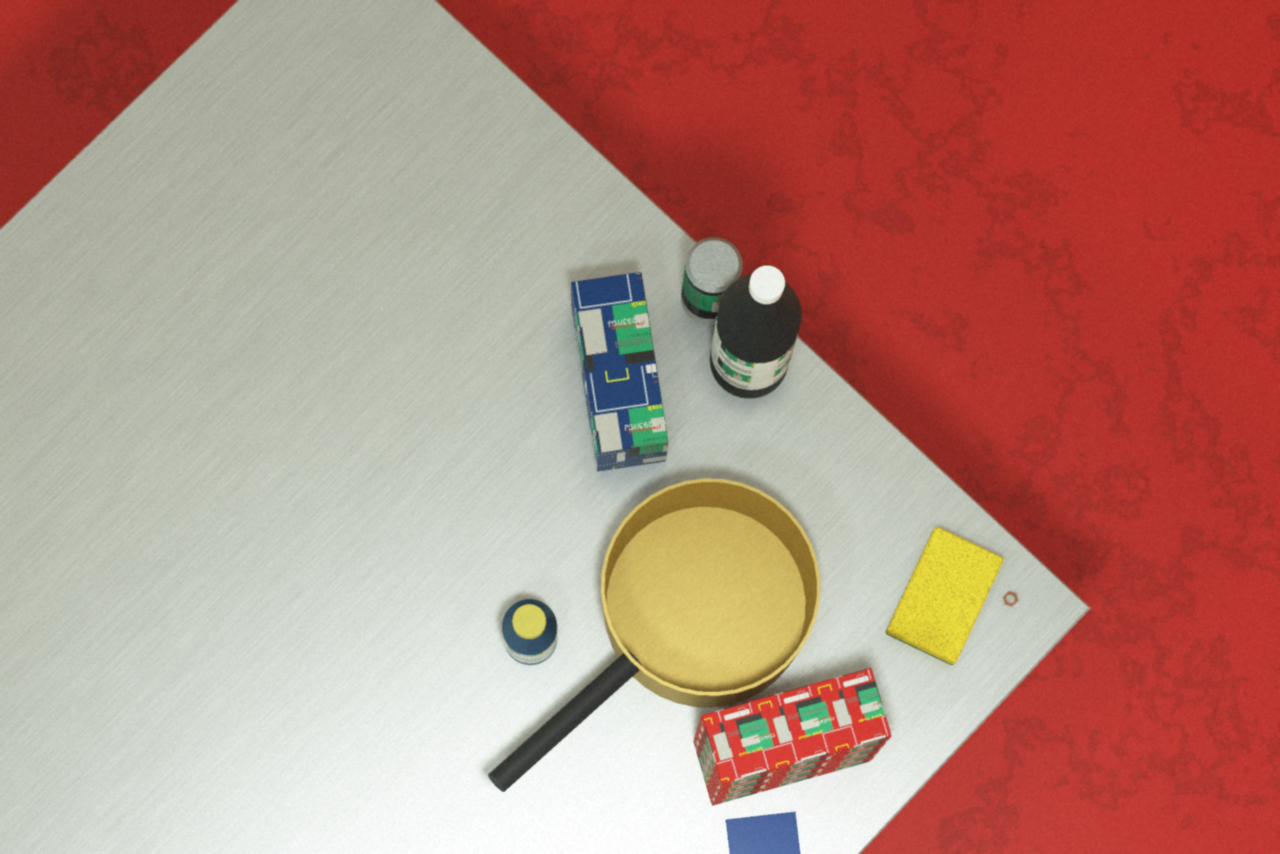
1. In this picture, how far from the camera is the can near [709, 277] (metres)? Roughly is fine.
3.1 meters
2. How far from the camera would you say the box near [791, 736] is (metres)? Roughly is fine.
2.9 meters
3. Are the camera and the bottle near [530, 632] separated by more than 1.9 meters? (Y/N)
Y
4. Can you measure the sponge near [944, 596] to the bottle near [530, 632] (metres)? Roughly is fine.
0.4 meters
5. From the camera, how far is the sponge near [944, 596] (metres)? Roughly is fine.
3.1 meters
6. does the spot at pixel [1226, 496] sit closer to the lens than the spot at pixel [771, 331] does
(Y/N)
N
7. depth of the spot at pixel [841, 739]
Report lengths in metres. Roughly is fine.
2.9 meters
